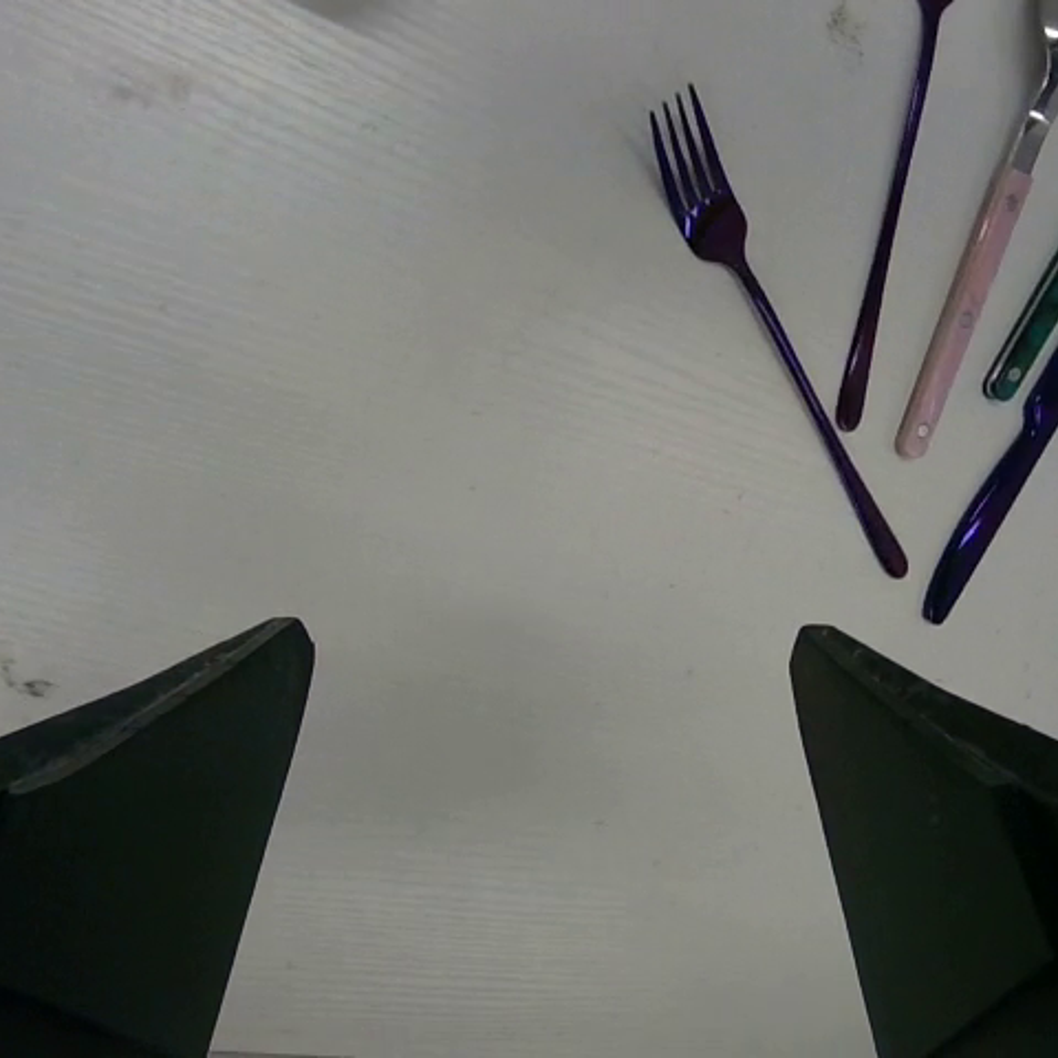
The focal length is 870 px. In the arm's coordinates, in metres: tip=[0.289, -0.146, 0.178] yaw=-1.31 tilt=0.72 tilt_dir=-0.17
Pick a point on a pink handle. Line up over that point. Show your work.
Pink handle: at (1003, 203)
Going straight down, the gripper lands at: (410, 487)
Gap right in the image ≈ 0.226 m
Gap up in the image ≈ 0.100 m
Image right, in the arm's axes = (cos(yaw), sin(yaw)) = (cos(-1.31), sin(-1.31)) = (0.258, -0.966)
Image up, in the arm's axes = (-sin(yaw), cos(yaw)) = (0.966, 0.258)
Move = gap right * image right + gap up * image up = 0.226 * (0.258, -0.966) + 0.100 * (0.966, 0.258) = (0.155, -0.193) m
New position = tip + move = (0.289, -0.146) + (0.155, -0.193) = (0.444, -0.339) m
Distance to move = sqrt(0.155^2 + (-0.193)^2) = 0.248 m
Already lined up (within 0.02 m)? 0.248 >= 0.02, so no
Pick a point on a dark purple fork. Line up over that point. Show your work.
Dark purple fork: at (710, 219)
Going straight down, the gripper lands at: (410, 487)
Gap right in the image ≈ 0.107 m
Gap up in the image ≈ 0.090 m
Image right, in the arm's axes = (cos(yaw), sin(yaw)) = (cos(-1.31), sin(-1.31)) = (0.258, -0.966)
Image up, in the arm's axes = (-sin(yaw), cos(yaw)) = (0.966, 0.258)
Move = gap right * image right + gap up * image up = 0.107 * (0.258, -0.966) + 0.090 * (0.966, 0.258) = (0.115, -0.080) m
New position = tip + move = (0.289, -0.146) + (0.115, -0.080) = (0.404, -0.226) m
Distance to move = sqrt(0.115^2 + (-0.080)^2) = 0.140 m
Already lined up (within 0.02 m)? 0.140 >= 0.02, so no
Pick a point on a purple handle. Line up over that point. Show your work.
Purple handle: at (871, 519)
Going straight down, the gripper lands at: (410, 487)
Gap right in the image ≈ 0.185 m
Gap up in the image ≈ -0.023 m
Image right, in the arm's axes = (cos(yaw), sin(yaw)) = (cos(-1.31), sin(-1.31)) = (0.258, -0.966)
Image up, in the arm's axes = (-sin(yaw), cos(yaw)) = (0.966, 0.258)
Move = gap right * image right + gap up * image up = 0.185 * (0.258, -0.966) + (-0.023) * (0.966, 0.258) = (0.026, -0.185) m
New position = tip + move = (0.289, -0.146) + (0.026, -0.185) = (0.315, -0.331) m
Distance to move = sqrt(0.026^2 + (-0.185)^2) = 0.187 m
Already lined up (within 0.02 m)? 0.187 >= 0.02, so no
